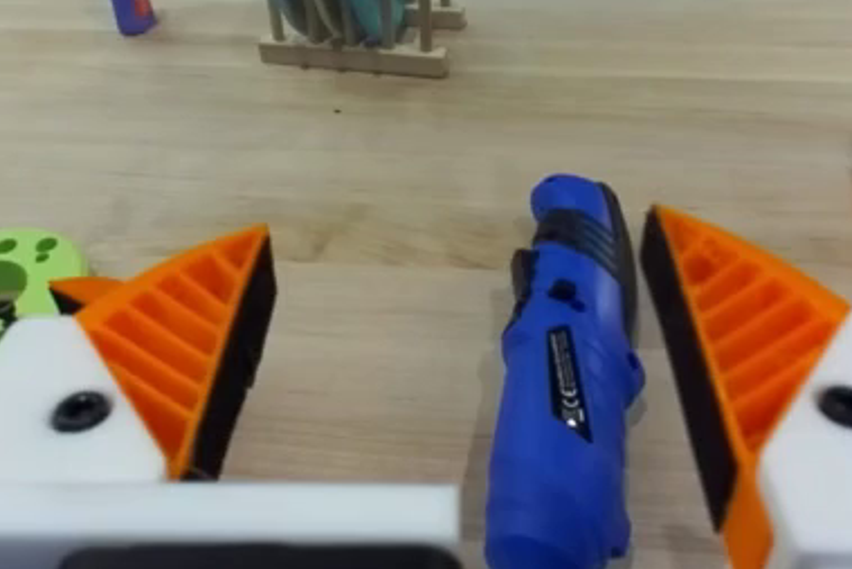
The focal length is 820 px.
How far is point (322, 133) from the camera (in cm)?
49.5
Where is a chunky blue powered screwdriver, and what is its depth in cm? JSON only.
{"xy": [558, 529], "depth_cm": 25.7}
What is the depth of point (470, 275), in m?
0.401
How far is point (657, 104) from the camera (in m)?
0.516
